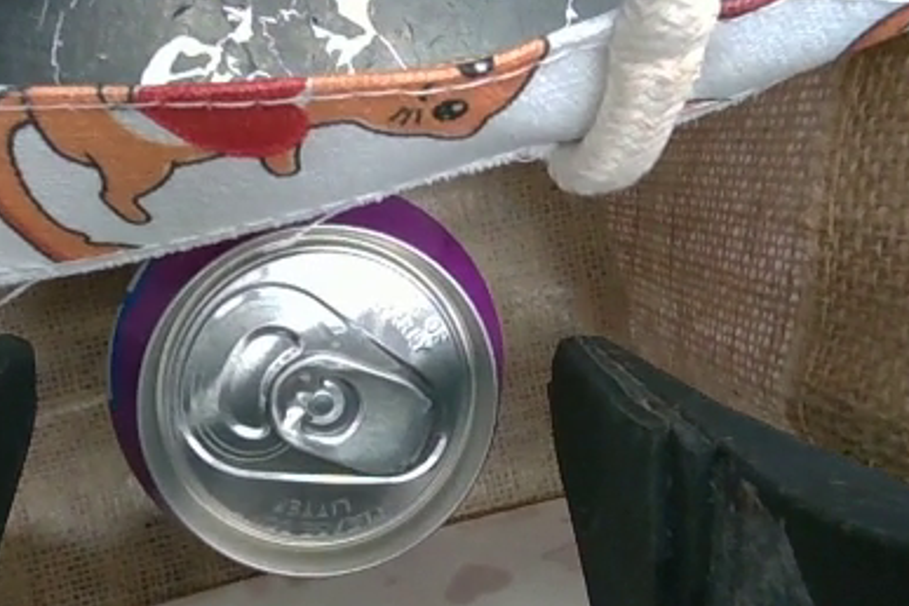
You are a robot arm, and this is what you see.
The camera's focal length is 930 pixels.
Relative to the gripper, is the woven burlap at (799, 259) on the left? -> No
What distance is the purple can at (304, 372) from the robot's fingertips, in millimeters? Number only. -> 11
